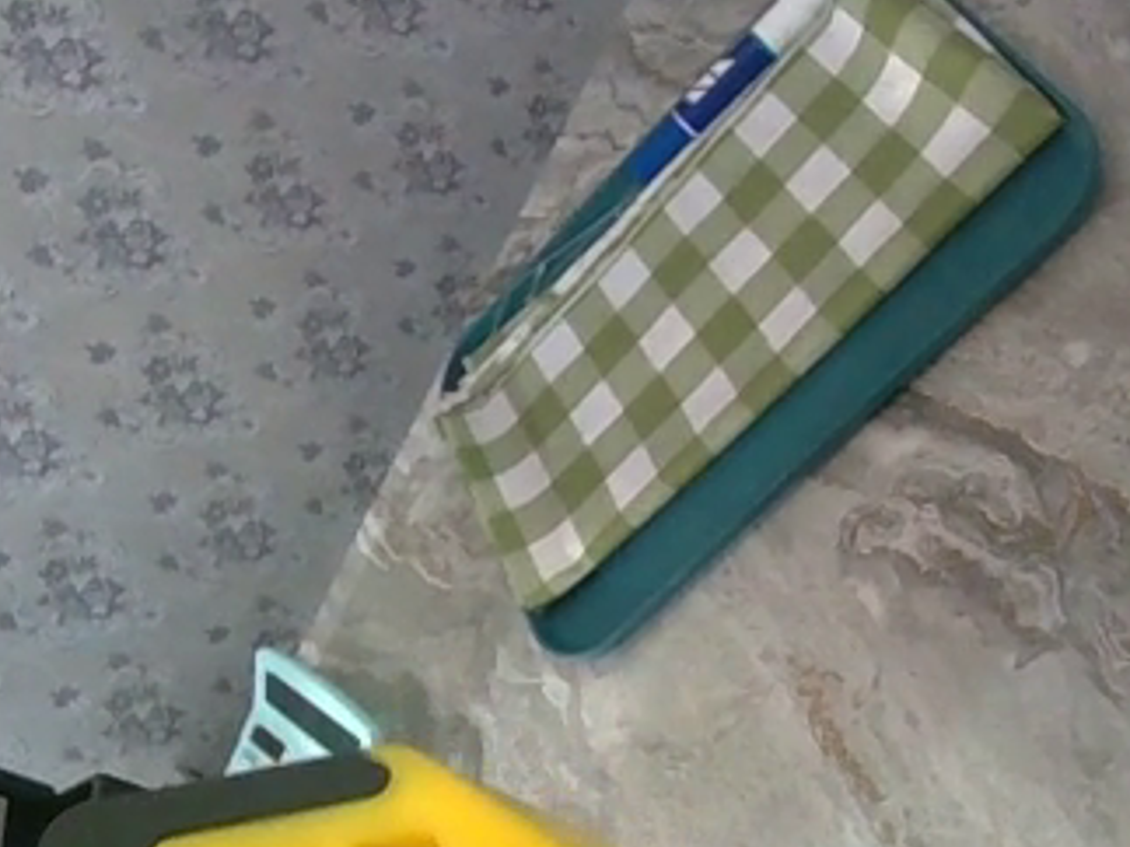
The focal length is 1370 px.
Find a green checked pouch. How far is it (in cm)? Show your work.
Pixel: (893, 117)
Opposite edges: (479, 510), (964, 25)
Size in pixels = sqrt((964 - 479)**2 + (510 - 25)**2) = 686 px
Physical size ~ 30.1 cm
Depth = focal length * physical size / size in pixels = 1370 * 30.1 / 686 = 60.1 cm
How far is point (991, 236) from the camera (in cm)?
51.9
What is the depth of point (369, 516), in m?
0.74
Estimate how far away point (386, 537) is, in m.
0.72
